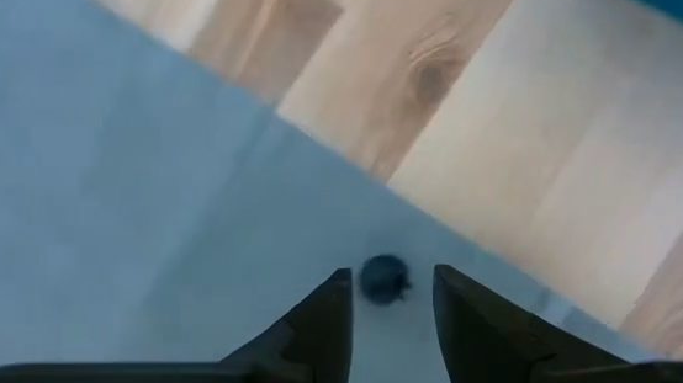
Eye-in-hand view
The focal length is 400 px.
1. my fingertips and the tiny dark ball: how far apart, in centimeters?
Roughly 2.0 cm.
